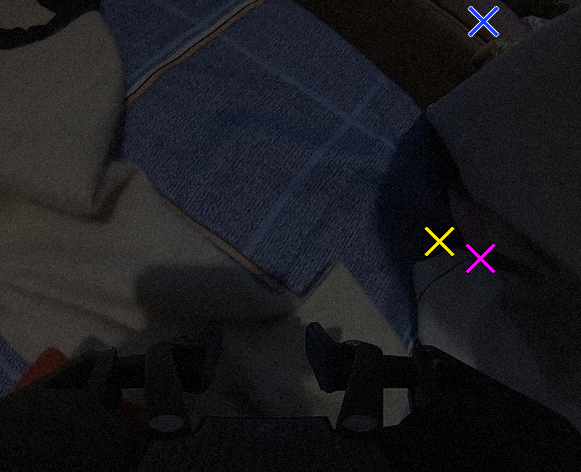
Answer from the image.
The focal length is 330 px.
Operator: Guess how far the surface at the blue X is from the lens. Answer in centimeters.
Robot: 58.9
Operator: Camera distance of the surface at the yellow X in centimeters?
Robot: 27.7
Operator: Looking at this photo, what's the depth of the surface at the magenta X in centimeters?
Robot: 26.9
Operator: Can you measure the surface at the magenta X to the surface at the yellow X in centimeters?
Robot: 4.5
